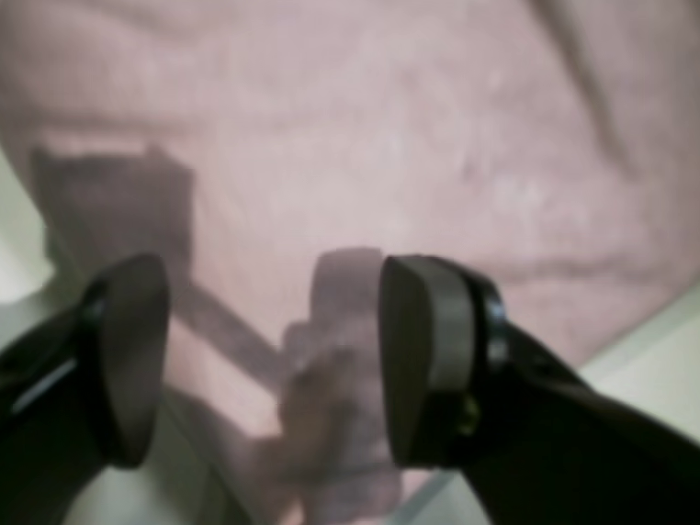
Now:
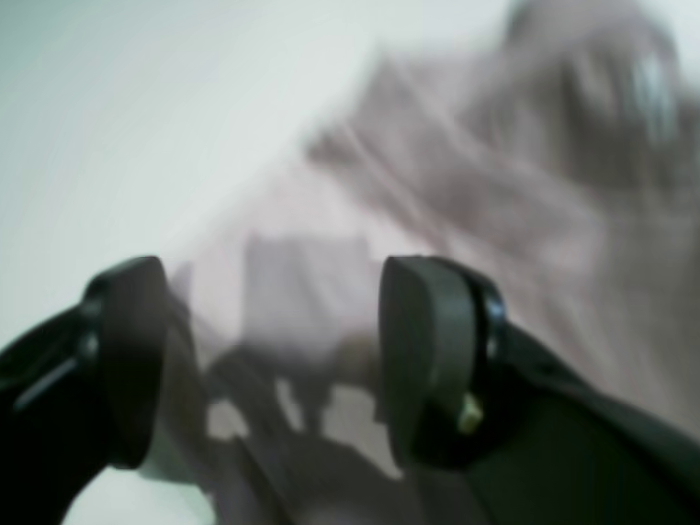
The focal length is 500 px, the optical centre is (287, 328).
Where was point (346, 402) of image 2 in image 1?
hidden
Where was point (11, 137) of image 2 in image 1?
out of view
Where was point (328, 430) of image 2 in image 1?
out of view
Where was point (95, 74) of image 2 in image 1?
out of view
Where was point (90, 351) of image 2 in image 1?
on the gripper
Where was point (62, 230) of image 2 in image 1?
out of view
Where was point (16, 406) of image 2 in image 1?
on the gripper
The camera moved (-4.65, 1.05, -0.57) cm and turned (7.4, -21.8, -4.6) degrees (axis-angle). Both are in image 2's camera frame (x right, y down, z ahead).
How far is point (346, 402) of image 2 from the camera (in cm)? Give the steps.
Same point in image 1: hidden, so can't triangulate
Depth by eye ≈ 18.4 cm
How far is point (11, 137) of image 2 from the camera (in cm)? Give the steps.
Same point in image 1: out of view, so can't triangulate
Depth by eye ≈ 25.0 cm
